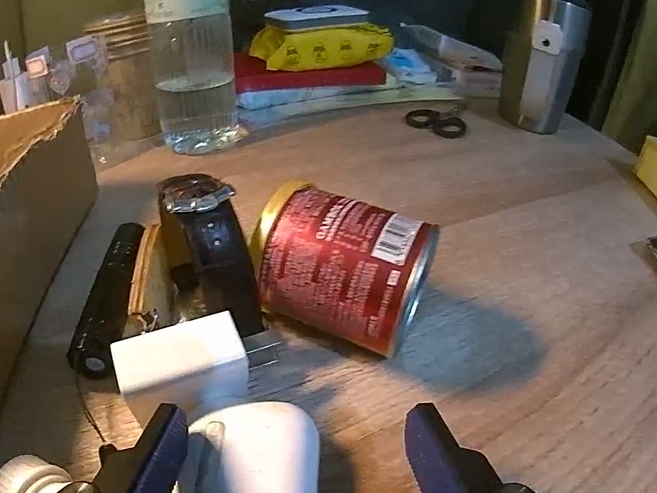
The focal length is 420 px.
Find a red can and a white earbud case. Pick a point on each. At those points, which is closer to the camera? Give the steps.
Red can: pixel (343, 268), depth ≈ 14.1 cm
White earbud case: pixel (254, 481), depth ≈ 10.9 cm
Compare the depths: 10.9 < 14.1
Closer to the camera: white earbud case
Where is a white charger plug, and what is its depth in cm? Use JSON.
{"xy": [182, 361], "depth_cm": 12.5}
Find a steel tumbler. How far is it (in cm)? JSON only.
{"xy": [539, 62], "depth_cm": 30.4}
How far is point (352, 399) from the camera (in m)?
0.156
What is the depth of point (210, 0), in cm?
22.9
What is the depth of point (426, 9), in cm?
61.8
